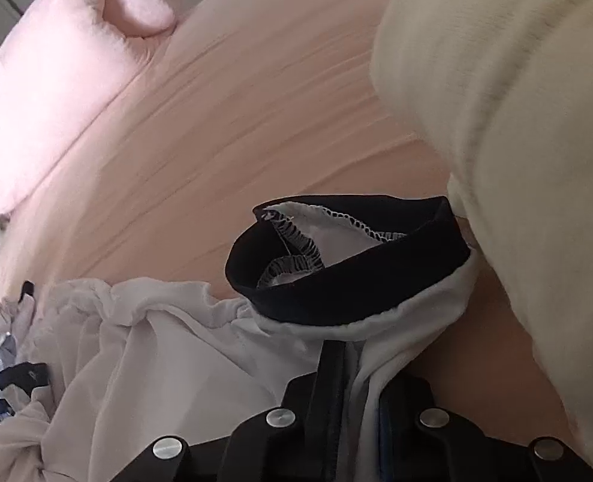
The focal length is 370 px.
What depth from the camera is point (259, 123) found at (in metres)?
0.235

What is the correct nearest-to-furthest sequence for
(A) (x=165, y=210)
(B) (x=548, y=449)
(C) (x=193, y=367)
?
1. (B) (x=548, y=449)
2. (C) (x=193, y=367)
3. (A) (x=165, y=210)

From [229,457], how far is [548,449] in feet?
0.223

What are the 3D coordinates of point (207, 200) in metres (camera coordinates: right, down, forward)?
(-0.055, -0.024, 0.220)

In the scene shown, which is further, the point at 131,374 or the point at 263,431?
the point at 131,374

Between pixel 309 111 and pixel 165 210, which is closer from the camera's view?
pixel 309 111

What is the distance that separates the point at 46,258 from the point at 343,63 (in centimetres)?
46.5

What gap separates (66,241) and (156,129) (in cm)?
17.8

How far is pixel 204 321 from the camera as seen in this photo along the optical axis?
0.161 m

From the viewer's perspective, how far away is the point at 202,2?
91.1 cm

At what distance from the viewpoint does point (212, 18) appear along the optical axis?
60.9 centimetres

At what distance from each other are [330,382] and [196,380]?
0.258 feet

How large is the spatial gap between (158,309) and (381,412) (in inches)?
5.23

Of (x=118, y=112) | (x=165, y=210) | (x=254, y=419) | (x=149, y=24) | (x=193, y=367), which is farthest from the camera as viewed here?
(x=149, y=24)

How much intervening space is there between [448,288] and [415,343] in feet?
0.059

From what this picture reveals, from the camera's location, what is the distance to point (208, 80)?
0.363 m

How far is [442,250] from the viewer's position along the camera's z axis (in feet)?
0.308

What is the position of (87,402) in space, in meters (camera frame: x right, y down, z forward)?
(-0.127, 0.091, 0.177)

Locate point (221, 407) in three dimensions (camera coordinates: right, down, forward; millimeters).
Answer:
(-31, 64, 133)

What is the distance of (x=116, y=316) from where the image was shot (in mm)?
197

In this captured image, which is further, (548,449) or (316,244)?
(316,244)

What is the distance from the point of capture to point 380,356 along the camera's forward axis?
96 mm

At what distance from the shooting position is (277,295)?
10.7 cm
